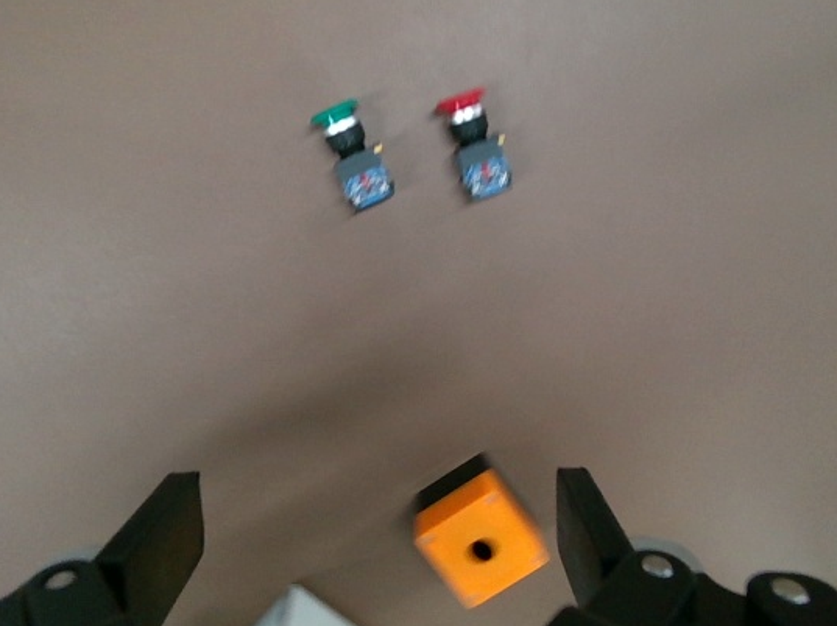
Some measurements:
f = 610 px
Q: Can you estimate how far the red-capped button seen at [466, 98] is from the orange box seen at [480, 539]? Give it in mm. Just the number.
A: 339
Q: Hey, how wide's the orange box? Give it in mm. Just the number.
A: 82
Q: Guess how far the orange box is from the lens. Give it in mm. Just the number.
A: 469
